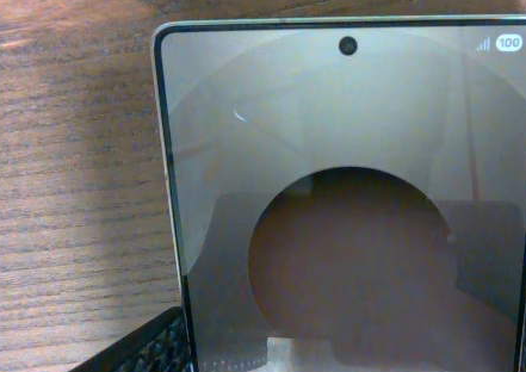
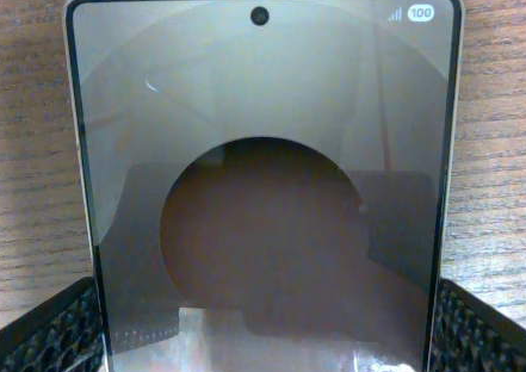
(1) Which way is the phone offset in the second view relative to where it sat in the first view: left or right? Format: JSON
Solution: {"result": "left"}
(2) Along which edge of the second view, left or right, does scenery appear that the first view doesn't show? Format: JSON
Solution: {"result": "right"}
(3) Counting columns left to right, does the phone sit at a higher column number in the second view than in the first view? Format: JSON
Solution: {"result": "no"}
